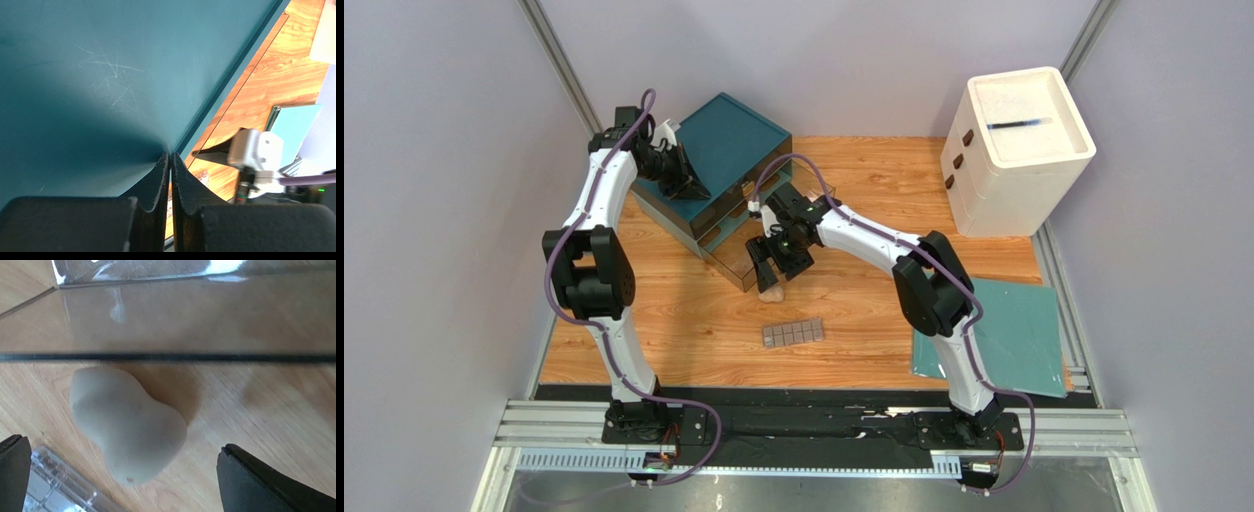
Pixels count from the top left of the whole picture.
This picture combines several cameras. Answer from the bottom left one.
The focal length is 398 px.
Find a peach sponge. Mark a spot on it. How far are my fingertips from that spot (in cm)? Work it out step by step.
Where the fingertips would meet: pixel (121, 449), depth ≈ 14.9 cm
Peach sponge: pixel (128, 421), depth ≈ 16.2 cm
Forward = object depth − fingertip depth = 16.2 − 14.9 = 1.3 cm
Right of the fingertips ≈ 0.3 cm
Down from the fingertips ≈ -1.0 cm
Distance = √(forward² + right² + down²) = √(1.3² + 0.3² + (-1.0)²) = 1.7 cm
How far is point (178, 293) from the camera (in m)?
0.142
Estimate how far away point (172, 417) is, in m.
0.169
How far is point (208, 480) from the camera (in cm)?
19.1
